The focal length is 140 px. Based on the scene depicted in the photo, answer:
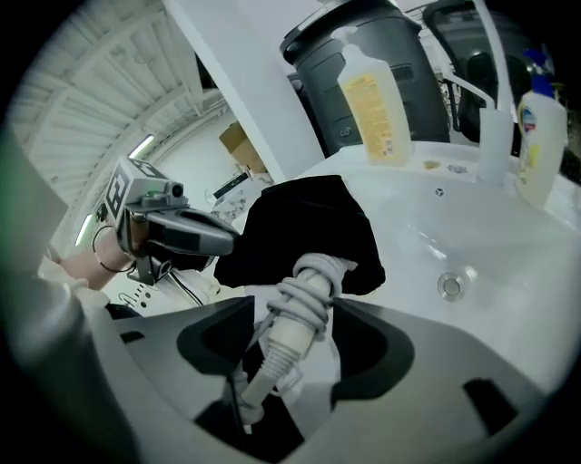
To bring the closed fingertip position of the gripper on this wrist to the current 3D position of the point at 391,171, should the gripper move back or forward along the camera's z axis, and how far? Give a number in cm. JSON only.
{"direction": "forward", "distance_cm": 15.0}

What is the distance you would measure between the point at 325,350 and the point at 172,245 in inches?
8.09

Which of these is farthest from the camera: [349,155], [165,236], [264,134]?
[264,134]

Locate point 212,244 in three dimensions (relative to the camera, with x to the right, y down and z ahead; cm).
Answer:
(-8.2, 1.2, 12.7)

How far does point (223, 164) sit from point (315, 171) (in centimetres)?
376.9

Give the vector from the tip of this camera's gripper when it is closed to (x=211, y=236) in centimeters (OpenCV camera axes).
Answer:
(-7.5, -4.8, 1.9)

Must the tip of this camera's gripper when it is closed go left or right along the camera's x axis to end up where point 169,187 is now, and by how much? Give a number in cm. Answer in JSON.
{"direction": "left", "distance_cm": 15.9}

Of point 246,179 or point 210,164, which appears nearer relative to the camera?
point 246,179

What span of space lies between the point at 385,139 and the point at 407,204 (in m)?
0.14

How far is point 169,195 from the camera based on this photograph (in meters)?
0.14

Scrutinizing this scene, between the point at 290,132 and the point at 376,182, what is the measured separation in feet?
1.51

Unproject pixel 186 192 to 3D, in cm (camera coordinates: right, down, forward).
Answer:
(-293.1, -109.6, 312.5)

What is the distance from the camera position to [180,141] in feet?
8.51

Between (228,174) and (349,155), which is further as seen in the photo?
(228,174)

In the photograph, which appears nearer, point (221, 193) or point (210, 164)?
point (221, 193)

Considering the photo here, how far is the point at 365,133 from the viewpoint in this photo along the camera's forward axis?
24.0 centimetres

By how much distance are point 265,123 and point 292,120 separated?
5.06 inches

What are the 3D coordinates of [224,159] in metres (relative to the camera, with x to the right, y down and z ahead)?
(-1.826, -1.957, 3.167)

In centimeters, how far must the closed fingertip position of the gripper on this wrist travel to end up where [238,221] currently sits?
33.1

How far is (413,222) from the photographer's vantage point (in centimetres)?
22.8

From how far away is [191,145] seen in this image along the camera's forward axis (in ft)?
9.03

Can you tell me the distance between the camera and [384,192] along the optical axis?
273 mm

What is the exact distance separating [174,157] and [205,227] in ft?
14.65

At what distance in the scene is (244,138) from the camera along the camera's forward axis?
1.35m

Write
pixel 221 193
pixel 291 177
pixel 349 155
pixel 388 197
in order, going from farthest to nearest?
pixel 221 193
pixel 291 177
pixel 349 155
pixel 388 197

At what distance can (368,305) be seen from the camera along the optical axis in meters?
0.07

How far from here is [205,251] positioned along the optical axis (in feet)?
0.41
